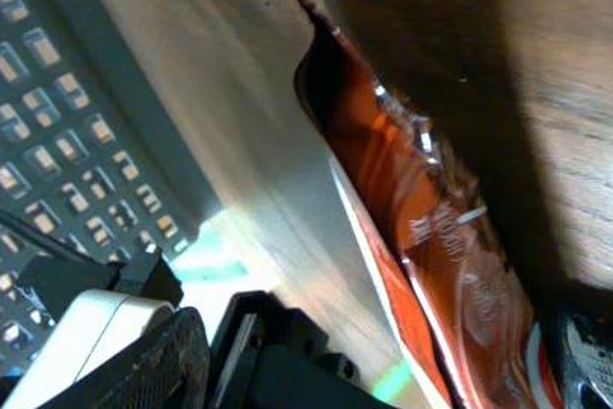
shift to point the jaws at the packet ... Right by 1 centimetre; up by 2 centimetres
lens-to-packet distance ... 8 centimetres
